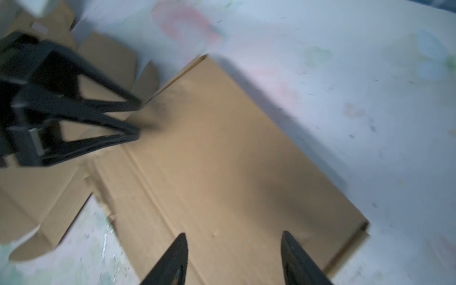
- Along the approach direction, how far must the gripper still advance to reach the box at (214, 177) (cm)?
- 8.9 cm
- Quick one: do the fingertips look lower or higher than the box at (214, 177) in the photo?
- lower
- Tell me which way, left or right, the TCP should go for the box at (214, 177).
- left
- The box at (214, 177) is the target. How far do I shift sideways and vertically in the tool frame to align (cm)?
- 1.8 cm to the left / 2.2 cm down
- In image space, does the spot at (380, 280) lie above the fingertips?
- no
